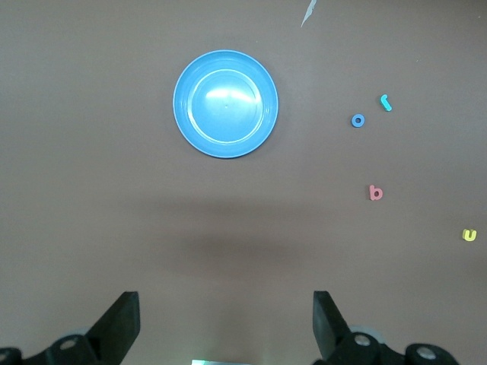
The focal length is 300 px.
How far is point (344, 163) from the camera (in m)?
0.595
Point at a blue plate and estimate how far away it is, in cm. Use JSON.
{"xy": [225, 104], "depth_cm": 57.0}
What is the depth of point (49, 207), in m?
0.610
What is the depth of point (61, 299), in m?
0.646
